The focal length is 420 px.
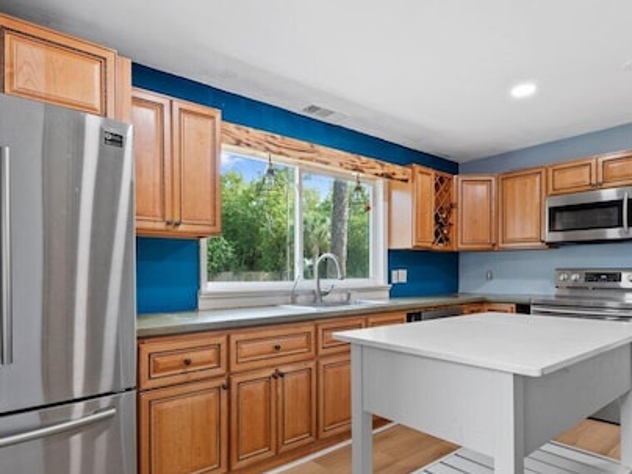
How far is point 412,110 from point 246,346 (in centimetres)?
228

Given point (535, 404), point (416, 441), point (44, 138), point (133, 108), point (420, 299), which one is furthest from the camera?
point (420, 299)

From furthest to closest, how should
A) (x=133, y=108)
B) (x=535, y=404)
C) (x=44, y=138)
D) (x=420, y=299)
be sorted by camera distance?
(x=420, y=299) → (x=133, y=108) → (x=44, y=138) → (x=535, y=404)

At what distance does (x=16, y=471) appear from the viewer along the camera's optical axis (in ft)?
4.67

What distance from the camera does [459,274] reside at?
4.95m

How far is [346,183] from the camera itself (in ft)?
12.9

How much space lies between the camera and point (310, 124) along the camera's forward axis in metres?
3.56

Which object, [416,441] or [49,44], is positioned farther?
[416,441]

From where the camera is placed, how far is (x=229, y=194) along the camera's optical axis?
10.1ft

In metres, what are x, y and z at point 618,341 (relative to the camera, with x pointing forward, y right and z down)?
(1.51, 1.10, 0.38)

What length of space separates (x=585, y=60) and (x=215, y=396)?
293cm

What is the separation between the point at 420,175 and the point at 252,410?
2712 mm

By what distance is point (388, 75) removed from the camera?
9.39ft

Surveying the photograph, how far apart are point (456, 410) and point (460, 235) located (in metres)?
3.31

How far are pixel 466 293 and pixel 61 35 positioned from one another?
14.3ft

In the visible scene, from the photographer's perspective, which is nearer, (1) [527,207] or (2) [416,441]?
(2) [416,441]

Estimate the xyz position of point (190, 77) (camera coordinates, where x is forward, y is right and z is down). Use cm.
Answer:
(285, -82, -103)

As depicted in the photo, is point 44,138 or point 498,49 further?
point 498,49

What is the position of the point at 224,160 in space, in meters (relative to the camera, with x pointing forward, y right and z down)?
(3.07, -0.65, -0.53)

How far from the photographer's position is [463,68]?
2.77 metres

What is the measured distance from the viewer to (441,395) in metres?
1.34

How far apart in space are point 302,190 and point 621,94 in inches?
96.0

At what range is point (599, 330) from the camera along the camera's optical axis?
69.9 inches
